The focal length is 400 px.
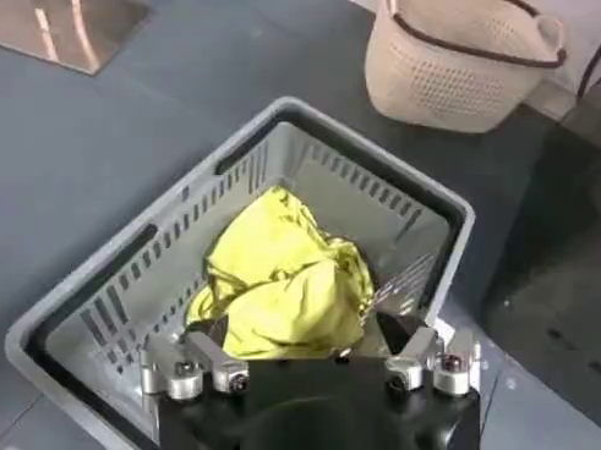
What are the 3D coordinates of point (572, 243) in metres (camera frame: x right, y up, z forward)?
(0.389, -0.027, 0.588)

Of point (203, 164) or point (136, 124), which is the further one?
point (136, 124)

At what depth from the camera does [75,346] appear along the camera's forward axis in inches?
15.29

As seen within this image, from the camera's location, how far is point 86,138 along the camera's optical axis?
846mm

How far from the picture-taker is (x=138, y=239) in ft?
1.36

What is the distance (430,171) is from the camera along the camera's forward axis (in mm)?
974

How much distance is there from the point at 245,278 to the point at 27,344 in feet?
0.95

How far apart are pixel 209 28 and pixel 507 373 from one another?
3.753ft

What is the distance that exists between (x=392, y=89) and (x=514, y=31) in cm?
36.6

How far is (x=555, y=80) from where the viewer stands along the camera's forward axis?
1.20 m

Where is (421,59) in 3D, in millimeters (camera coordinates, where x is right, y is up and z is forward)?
(260, 357, 875)

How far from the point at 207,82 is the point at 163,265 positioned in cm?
69.1

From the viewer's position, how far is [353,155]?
0.56 meters

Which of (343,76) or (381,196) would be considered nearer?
(381,196)

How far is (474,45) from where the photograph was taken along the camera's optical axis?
1.11 metres

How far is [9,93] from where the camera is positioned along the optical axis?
88.6 centimetres

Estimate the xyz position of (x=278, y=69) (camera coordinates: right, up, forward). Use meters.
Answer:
(-0.062, 0.431, 1.111)

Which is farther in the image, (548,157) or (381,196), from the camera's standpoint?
(548,157)

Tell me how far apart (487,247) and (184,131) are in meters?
0.71

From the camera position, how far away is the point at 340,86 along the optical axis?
1112 mm

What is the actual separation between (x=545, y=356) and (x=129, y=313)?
2.105 feet
